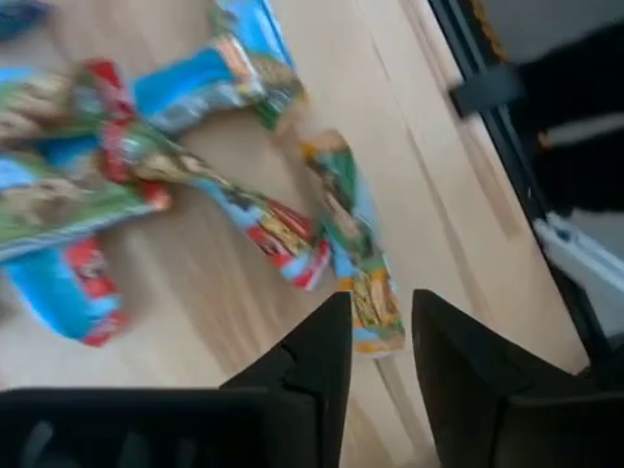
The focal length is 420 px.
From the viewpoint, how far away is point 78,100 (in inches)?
8.35

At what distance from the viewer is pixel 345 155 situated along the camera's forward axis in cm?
25.4

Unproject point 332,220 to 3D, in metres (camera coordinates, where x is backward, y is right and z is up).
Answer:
(-0.254, 0.013, 0.008)

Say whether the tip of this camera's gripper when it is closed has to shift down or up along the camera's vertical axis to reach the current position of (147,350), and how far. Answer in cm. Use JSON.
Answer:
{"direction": "down", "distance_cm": 4.3}

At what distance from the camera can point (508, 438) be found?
0.054m

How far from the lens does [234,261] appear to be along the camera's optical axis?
246mm

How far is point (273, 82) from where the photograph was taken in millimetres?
241

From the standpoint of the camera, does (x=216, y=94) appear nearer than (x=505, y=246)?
Yes

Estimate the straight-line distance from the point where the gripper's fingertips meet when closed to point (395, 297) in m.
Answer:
0.160

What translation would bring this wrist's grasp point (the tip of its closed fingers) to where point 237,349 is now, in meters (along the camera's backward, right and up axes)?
(-0.134, -0.061, -0.045)

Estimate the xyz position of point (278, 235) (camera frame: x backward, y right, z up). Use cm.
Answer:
(-23.4, -1.8, -0.1)

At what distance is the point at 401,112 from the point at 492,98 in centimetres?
7.0

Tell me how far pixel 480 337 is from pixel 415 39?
257mm

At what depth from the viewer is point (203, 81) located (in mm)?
235

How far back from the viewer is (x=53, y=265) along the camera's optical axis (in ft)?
0.719

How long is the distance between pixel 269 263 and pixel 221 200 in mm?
47

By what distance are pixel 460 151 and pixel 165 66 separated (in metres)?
0.192

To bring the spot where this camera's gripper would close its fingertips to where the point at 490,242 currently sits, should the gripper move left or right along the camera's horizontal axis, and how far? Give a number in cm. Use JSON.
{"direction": "right", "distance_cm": 10.4}

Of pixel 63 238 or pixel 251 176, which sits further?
pixel 251 176

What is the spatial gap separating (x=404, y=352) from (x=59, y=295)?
20.6 centimetres

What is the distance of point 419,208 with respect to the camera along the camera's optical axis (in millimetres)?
274

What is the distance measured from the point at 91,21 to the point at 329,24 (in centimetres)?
13.7

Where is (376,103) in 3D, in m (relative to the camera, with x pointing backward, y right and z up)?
(-0.271, 0.042, 0.085)

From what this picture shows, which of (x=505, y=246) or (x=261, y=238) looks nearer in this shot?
(x=261, y=238)

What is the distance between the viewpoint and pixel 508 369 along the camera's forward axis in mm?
63
